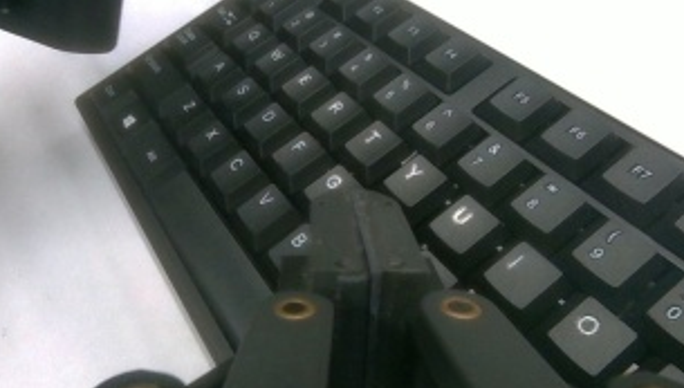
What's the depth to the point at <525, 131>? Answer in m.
Somewhere near 0.143 meters.
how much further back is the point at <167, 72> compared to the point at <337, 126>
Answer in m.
0.035 meters, approximately.
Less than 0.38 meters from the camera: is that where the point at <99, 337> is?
yes
